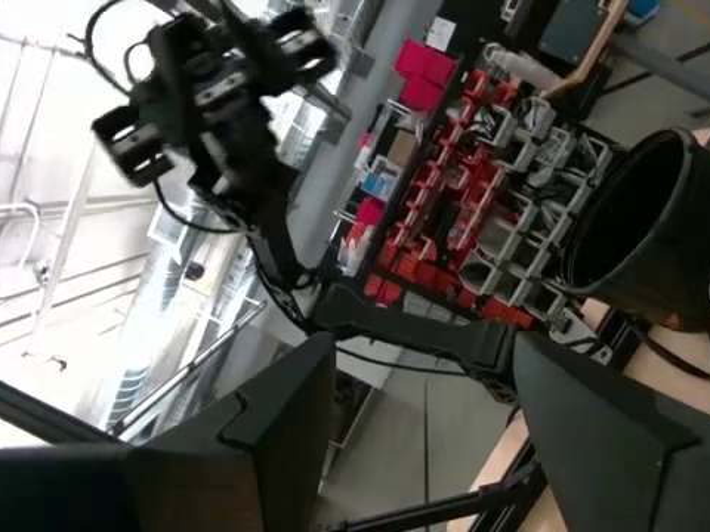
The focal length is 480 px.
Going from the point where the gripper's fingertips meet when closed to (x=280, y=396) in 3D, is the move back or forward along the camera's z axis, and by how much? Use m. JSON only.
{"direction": "back", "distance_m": 0.036}

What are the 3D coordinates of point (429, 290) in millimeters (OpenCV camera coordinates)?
(417, 136, 2639)

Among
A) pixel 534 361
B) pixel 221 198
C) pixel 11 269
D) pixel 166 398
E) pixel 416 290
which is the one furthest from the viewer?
pixel 166 398

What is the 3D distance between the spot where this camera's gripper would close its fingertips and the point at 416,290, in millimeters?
2563

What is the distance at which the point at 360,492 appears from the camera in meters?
5.048

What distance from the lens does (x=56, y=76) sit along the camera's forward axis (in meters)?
2.665

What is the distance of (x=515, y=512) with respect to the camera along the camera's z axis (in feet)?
1.967

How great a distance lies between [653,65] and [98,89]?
305.8 centimetres

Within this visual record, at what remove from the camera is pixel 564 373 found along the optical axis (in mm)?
79

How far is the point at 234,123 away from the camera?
14.26 inches

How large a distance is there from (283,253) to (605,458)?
1.743ft

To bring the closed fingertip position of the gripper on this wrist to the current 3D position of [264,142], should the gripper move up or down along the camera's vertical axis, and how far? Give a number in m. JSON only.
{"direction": "up", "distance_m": 0.120}

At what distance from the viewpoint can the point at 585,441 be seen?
2.88 inches

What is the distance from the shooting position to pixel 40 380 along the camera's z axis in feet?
11.866

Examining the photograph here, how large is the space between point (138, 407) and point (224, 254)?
1.608 m

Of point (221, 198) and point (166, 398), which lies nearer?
point (221, 198)

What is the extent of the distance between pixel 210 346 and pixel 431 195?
3.400 metres

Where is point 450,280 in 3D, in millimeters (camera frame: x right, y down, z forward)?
(523, 77, 2588)

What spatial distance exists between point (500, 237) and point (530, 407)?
7.048 ft

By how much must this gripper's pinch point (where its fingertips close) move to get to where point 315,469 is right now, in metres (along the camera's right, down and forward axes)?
(-0.023, 0.017, -0.023)

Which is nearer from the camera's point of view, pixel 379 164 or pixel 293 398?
pixel 293 398

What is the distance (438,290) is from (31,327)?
2.740 m

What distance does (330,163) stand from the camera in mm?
4746

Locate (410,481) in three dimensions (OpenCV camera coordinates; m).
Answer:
(0.453, 1.748, 3.835)

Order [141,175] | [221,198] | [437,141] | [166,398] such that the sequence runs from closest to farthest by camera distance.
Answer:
[141,175] → [221,198] → [437,141] → [166,398]

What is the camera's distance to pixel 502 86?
6.800 feet
